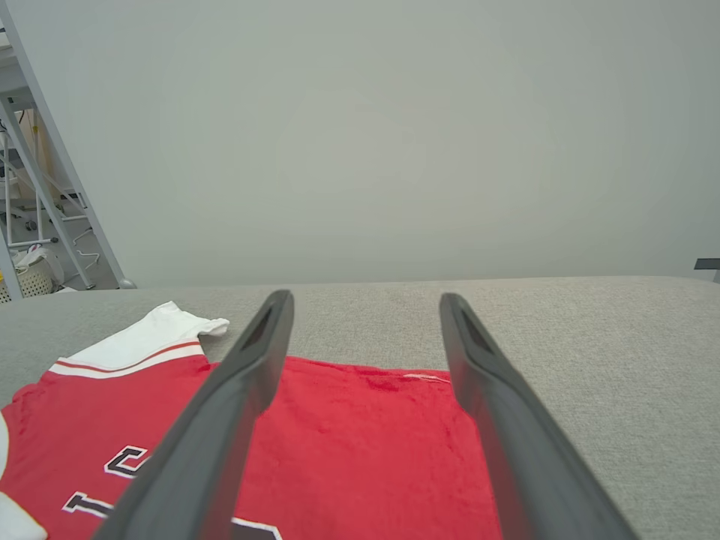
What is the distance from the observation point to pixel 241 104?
565 mm

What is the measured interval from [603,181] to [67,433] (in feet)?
2.169

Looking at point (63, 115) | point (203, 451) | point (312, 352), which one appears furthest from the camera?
point (63, 115)

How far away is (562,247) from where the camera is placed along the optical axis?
22.39 inches

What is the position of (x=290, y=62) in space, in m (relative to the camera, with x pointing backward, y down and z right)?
(-0.521, -0.297, -0.099)

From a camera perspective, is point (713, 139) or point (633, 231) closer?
point (713, 139)

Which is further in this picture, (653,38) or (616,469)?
(653,38)

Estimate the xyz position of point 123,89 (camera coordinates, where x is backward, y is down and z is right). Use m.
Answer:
(-0.592, -0.300, -0.393)

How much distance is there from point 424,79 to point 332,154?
0.559 ft

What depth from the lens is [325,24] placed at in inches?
19.20

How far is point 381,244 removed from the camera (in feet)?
2.077

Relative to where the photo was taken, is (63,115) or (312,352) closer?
(312,352)

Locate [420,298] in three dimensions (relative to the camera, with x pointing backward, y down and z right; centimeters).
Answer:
(-40.7, 3.1, 6.6)

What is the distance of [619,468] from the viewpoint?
217 millimetres

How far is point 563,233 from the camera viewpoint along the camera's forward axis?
1.835 feet

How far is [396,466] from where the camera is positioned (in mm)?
226

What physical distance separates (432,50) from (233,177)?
37.0cm

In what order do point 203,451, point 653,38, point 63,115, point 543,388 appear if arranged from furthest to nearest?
point 63,115, point 653,38, point 543,388, point 203,451

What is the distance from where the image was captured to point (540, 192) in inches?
21.14

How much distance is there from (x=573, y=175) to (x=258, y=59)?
47.8cm

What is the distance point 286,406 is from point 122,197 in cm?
64.3

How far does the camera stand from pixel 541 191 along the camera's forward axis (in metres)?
0.536

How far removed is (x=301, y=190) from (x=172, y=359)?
0.370m
